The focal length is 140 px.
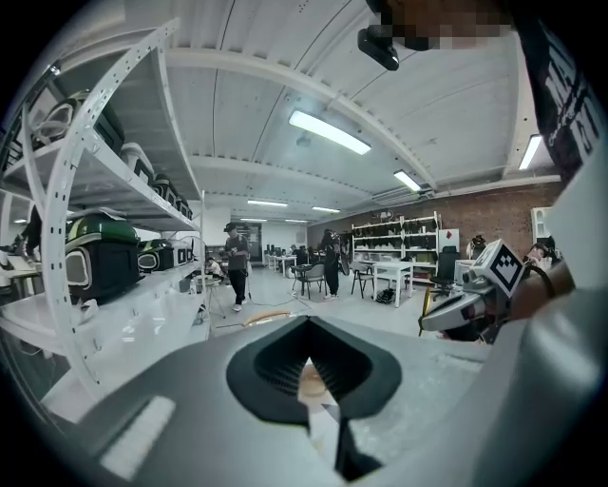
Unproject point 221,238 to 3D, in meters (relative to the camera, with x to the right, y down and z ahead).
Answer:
(-2.813, -0.226, 4.475)

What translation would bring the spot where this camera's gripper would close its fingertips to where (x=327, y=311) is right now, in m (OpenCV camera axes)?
(0.395, 1.141, 2.309)

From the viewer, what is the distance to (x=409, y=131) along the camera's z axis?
155.0 cm

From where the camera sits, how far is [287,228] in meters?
4.944

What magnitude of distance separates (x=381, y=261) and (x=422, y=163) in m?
3.014

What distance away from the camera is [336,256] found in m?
2.958

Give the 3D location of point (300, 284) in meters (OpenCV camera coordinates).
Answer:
(-0.116, 1.140, 3.998)

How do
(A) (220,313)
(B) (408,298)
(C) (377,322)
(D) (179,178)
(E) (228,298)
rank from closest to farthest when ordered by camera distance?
(D) (179,178) < (C) (377,322) < (A) (220,313) < (B) (408,298) < (E) (228,298)

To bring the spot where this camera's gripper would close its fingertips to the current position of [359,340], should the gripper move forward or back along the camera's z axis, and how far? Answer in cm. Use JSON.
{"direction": "back", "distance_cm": 4.5}

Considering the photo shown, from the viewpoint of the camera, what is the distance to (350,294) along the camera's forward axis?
10.404ft

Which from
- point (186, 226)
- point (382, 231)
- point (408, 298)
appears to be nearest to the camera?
point (186, 226)

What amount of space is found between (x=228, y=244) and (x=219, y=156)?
1.691m

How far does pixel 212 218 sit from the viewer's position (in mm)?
4308

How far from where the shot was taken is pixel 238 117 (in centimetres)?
142.2

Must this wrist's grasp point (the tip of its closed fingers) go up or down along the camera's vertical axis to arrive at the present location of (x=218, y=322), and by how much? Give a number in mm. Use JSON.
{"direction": "down", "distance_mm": 1169}

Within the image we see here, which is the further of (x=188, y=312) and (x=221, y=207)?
(x=221, y=207)

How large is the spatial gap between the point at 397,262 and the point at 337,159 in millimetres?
2504

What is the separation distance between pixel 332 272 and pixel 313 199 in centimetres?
272.0

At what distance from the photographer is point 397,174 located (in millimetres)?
2278

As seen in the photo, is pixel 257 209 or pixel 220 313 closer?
pixel 220 313

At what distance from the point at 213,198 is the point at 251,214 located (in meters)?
1.335

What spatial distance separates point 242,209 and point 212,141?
2882 mm

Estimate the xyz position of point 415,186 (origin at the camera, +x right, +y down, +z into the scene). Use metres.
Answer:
(2.531, -1.327, 2.671)

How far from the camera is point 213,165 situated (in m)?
2.209

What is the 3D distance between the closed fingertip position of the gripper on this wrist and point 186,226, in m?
1.560

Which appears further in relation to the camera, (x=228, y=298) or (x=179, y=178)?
(x=228, y=298)

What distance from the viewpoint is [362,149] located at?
169.1 cm
